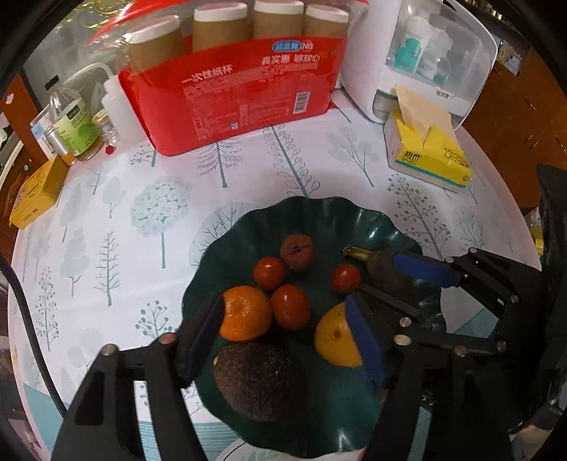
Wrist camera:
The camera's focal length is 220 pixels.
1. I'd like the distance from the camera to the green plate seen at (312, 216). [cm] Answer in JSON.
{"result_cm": 21.0}
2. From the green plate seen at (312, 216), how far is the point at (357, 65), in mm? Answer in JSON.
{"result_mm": 281}
